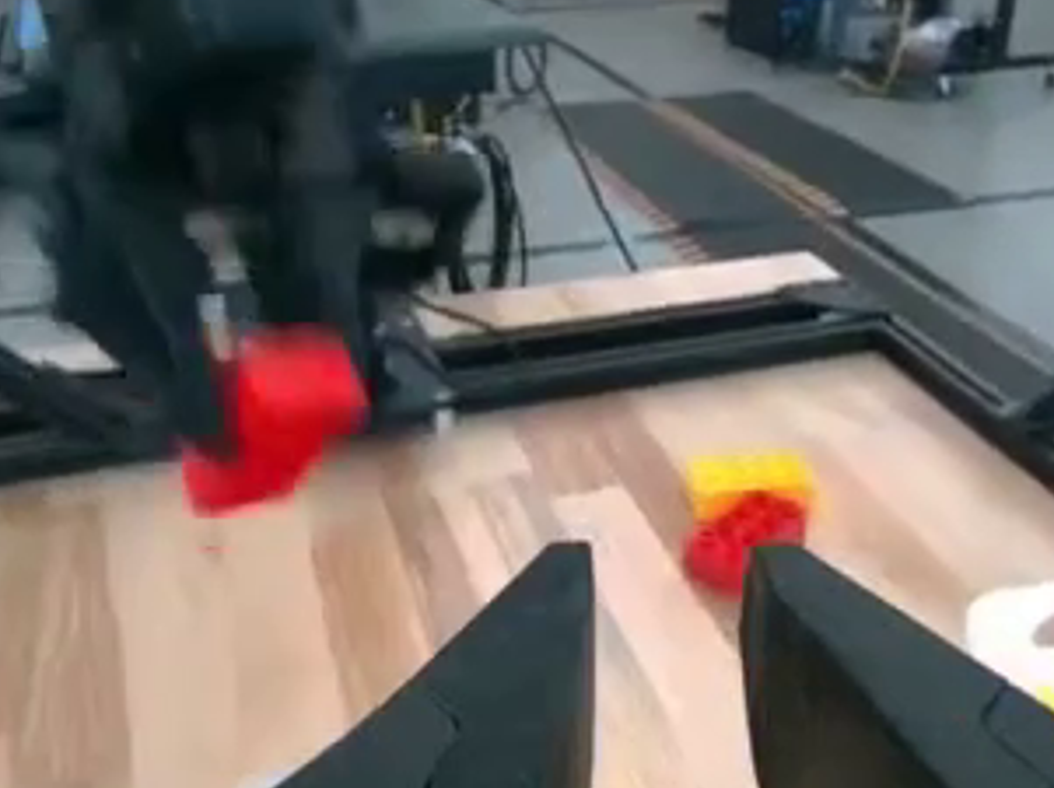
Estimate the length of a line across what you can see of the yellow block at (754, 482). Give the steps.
Physical span ≈ 6.4 cm
Opposite edges: (691, 489), (810, 477)
Span in the image = √((810 − 691)² + (489 − 477)²) = 120 px
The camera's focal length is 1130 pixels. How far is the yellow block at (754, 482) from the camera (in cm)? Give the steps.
Distance = focal length × physical span ÷ span in the image = 1130 × 6.4 ÷ 120 = 60.3 cm
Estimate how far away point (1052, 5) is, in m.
5.651
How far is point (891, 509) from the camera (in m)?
0.617
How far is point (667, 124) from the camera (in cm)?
431.2
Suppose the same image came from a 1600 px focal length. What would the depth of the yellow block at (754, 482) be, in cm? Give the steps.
Distance = focal length × physical span ÷ span in the image = 1600 × 6.4 ÷ 120 = 85.3 cm
